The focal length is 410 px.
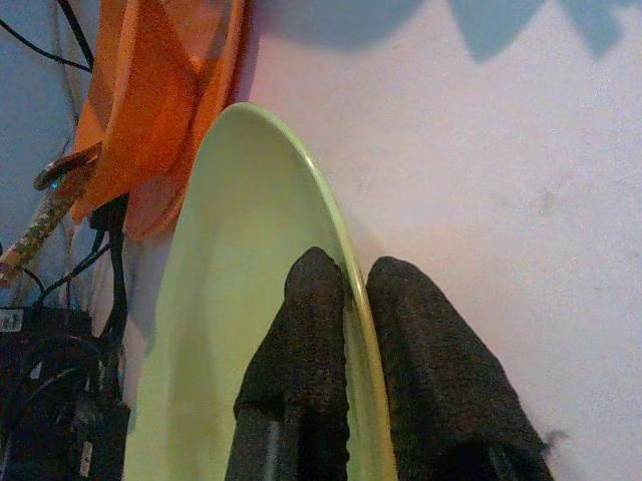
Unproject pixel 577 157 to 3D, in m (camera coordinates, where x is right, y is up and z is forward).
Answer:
(0.052, 0.017, 0.084)

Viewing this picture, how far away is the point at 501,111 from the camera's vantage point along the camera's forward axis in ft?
0.319

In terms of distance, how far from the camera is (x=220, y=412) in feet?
0.607

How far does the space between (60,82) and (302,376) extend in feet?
1.533

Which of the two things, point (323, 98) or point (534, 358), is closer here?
point (534, 358)

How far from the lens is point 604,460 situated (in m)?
0.073

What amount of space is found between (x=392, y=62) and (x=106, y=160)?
0.580 feet

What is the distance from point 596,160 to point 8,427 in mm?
500

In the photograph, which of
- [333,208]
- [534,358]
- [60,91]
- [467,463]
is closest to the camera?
[467,463]

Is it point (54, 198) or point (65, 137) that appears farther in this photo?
point (65, 137)

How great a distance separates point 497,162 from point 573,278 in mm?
32

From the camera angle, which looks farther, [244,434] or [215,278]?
[215,278]

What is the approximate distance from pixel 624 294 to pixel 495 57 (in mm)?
62

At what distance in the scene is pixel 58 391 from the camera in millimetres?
395

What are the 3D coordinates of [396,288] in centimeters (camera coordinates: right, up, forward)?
(1.4, -0.9, 8.0)

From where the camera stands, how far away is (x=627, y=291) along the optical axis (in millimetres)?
74

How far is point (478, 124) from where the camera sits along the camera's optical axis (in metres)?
0.102

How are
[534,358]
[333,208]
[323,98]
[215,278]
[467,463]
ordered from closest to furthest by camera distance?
[467,463], [534,358], [333,208], [323,98], [215,278]

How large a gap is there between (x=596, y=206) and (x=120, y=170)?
0.245 metres

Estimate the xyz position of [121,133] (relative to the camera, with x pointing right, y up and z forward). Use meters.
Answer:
(-0.114, 0.060, 0.225)

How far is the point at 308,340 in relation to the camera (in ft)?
0.223

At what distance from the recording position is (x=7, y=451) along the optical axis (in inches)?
12.56

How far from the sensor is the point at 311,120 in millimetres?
158
